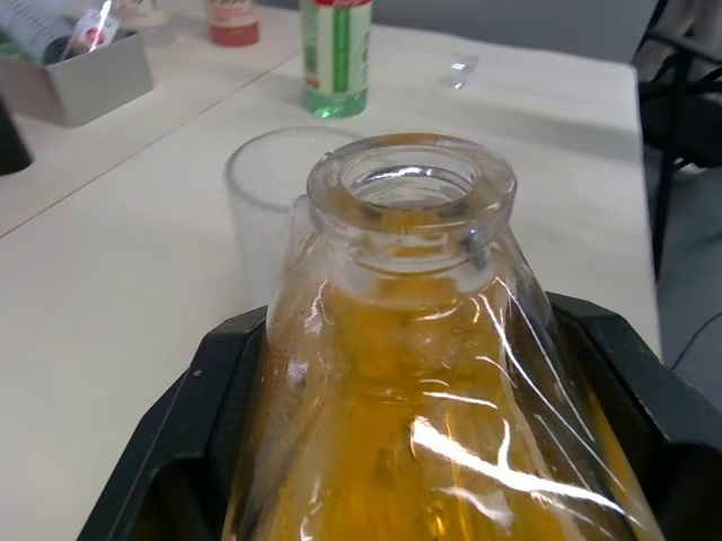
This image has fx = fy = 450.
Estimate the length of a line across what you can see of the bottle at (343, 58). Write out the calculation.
Actual size ~ 5.7 cm
Endpoints: (305, 58), (368, 58)
Size in pixels = 368 - 305 = 63 px
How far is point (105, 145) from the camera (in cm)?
37.2
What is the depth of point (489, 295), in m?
0.077
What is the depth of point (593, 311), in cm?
7.7
